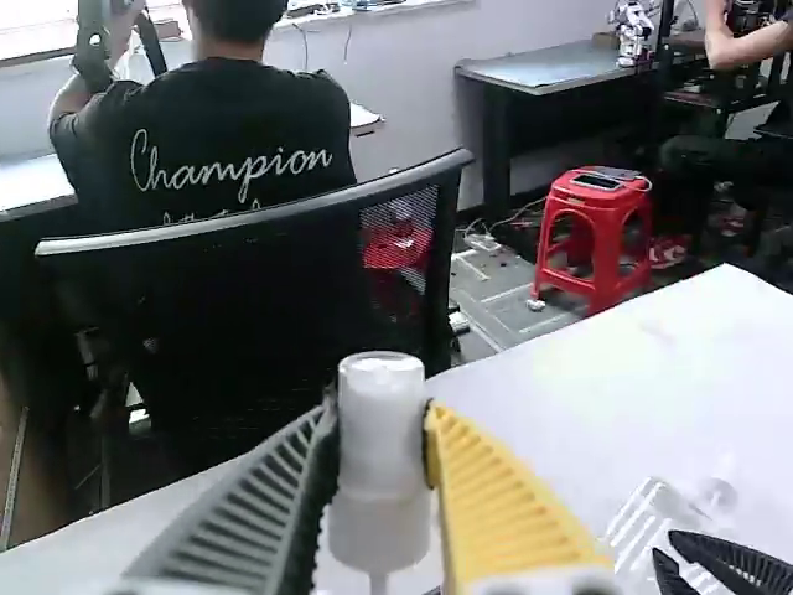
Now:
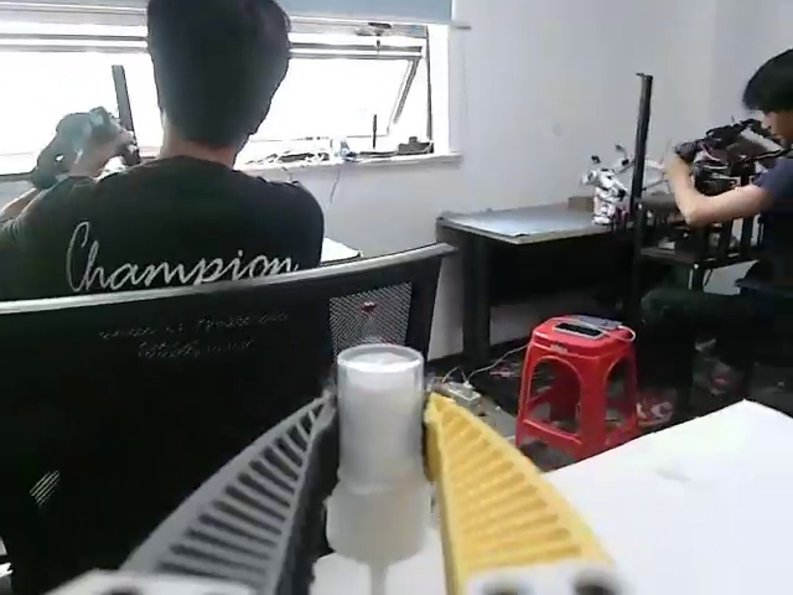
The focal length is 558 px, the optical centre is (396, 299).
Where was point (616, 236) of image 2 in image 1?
[640, 78]
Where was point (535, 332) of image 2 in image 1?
[554, 186]
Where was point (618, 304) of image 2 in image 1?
[639, 149]
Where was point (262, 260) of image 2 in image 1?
[300, 155]
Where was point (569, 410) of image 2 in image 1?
[585, 258]
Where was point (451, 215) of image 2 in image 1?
[469, 62]
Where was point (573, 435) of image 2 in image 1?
[587, 281]
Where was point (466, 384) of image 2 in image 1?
[488, 236]
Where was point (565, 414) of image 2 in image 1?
[581, 261]
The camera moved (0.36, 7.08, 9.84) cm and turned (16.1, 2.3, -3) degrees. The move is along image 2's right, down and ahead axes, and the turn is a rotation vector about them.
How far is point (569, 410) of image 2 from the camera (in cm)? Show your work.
Match in image 1: (585, 258)
Lens distortion: small
Without the rotation = (585, 258) rotated by (-16.1, -2.3, 3) degrees = (562, 426)
Disparity in y = 426 - 410 = 16 px
Pixels from centre = 426 - 299 = 127 px
Depth = (focal length · move down - pixels from centre · move ahead) / disparity = (558 · 7.08 - 127 · 9.84) / 16 = (3950.64 - 1249.68) / 16 = 2700.96 / 16 = 168.8 cm
